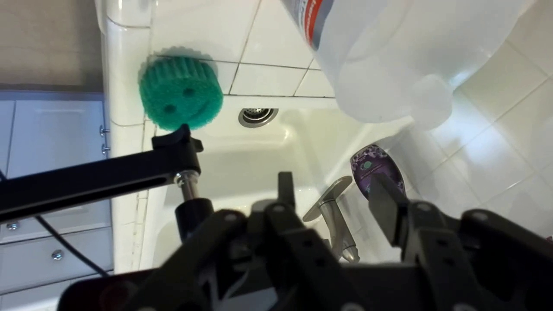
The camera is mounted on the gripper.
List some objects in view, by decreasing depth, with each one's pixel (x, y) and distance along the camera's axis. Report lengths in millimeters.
- white cabinet: [7, 107], 1298 mm
- white cabinet: [47, 135], 1272 mm
- white cabinet: [24, 264], 946 mm
- white sink: [240, 166], 907 mm
- metal sink drain: [258, 117], 857 mm
- metal faucet: [342, 243], 850 mm
- purple soap bottle: [372, 159], 747 mm
- green smiley sponge: [176, 91], 377 mm

